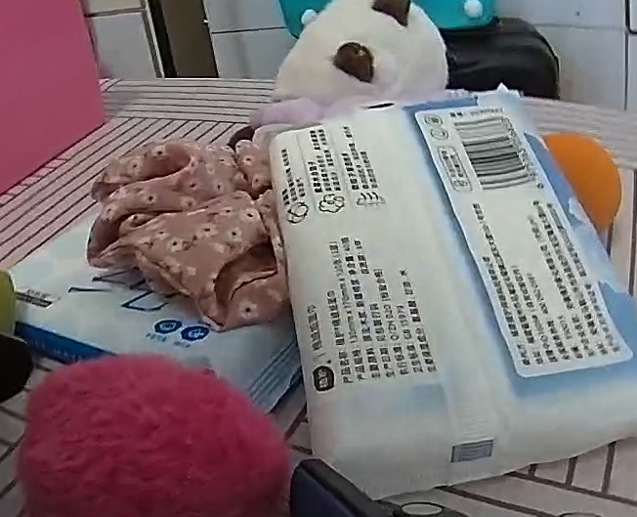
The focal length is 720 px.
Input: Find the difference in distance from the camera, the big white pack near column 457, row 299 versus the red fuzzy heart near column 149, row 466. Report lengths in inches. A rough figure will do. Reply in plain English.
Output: The big white pack near column 457, row 299 is more remote from the camera than the red fuzzy heart near column 149, row 466 by 2 inches.
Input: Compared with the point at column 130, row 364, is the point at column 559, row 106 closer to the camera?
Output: No
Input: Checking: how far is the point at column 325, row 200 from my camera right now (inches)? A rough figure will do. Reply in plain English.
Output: The camera sees the point at column 325, row 200 at a depth of 9 inches.
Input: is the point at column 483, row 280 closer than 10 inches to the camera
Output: Yes
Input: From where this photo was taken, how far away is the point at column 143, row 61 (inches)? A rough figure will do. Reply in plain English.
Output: The point at column 143, row 61 sits 54 inches from the camera.
